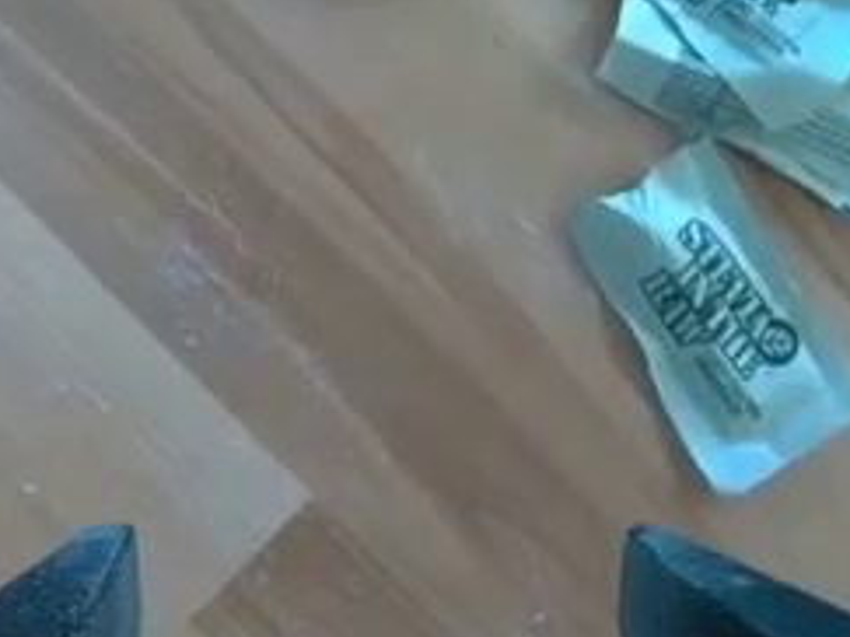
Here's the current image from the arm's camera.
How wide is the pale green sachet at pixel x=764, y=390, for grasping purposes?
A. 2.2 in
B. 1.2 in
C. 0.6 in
B
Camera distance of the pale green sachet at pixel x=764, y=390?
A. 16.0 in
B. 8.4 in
B
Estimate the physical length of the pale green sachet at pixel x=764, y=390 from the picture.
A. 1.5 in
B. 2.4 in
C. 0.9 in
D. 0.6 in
B
